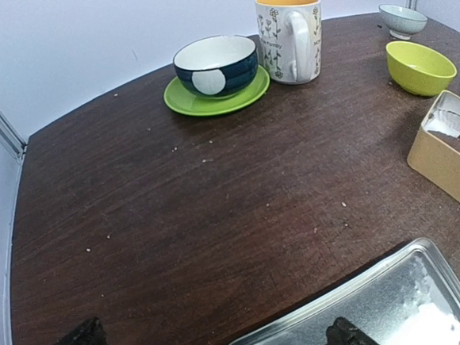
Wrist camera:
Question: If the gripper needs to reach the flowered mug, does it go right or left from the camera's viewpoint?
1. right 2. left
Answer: 1. right

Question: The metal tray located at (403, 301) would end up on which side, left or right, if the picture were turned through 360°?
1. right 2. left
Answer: 1. right

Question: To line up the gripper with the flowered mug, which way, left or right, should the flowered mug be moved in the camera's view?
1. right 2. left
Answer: 2. left

